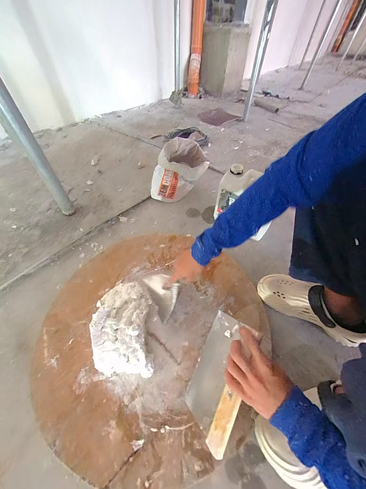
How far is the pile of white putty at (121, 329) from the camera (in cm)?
44.9
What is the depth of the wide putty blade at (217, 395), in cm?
34.6
